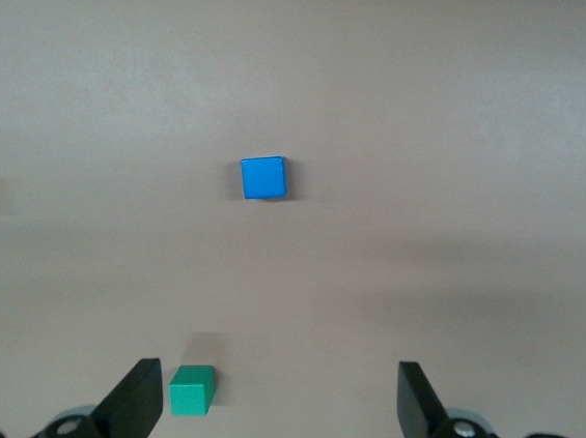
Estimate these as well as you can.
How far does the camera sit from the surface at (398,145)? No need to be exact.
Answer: Approximately 0.53 metres.
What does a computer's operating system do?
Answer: An operating system manages the computer's hardware and lets other programs run on it.
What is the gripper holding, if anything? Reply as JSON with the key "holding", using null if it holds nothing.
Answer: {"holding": null}
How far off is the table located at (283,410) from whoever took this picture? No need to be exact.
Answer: Approximately 0.60 metres.
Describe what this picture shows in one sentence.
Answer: A blue block and a green block sit on a plain greyish surface, with the two dark fingers of a gripper visible at the bottom.
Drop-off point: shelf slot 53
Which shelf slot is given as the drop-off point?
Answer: The drop-off point is shelf slot 53.
